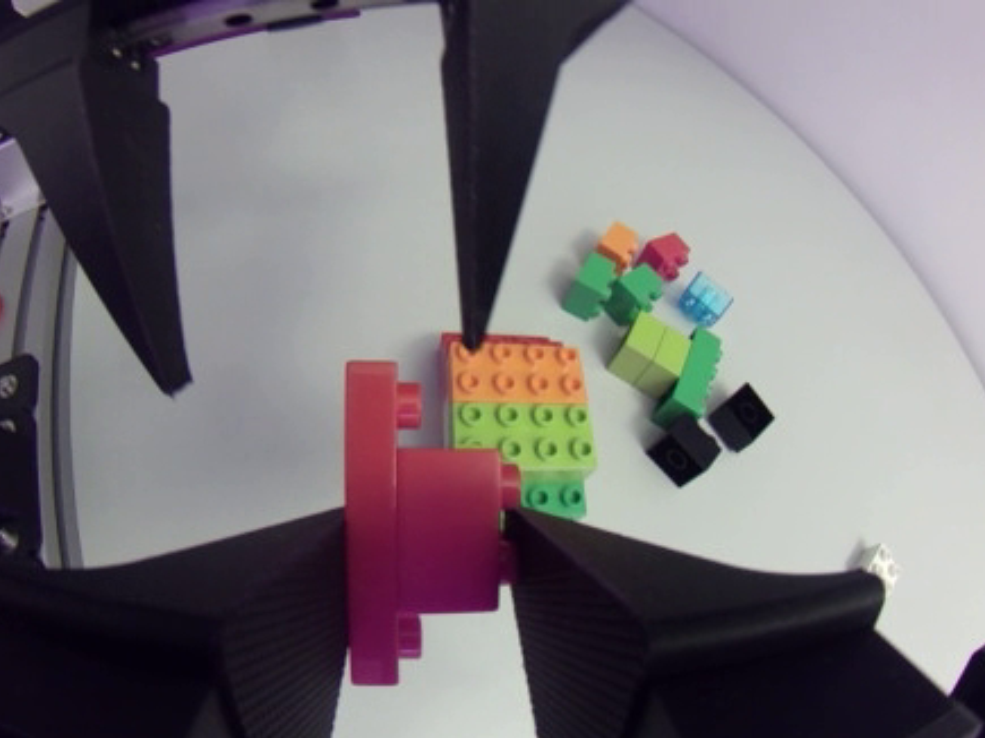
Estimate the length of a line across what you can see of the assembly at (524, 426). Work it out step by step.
Actual span ≈ 6.3 cm
Edge pixels: (450, 431), (592, 423)
Span in the image = √((592 - 450)² + (431 - 423)²) = 142 px
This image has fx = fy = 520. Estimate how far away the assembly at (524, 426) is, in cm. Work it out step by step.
Depth = focal length · actual span / span in the image = 520 · 6.3 / 142 = 23.1 cm
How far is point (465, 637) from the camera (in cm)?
22.6
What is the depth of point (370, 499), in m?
0.094
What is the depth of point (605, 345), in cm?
31.7
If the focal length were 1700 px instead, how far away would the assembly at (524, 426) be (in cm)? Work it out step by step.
Depth = focal length · actual span / span in the image = 1700 · 6.3 / 142 = 75.4 cm
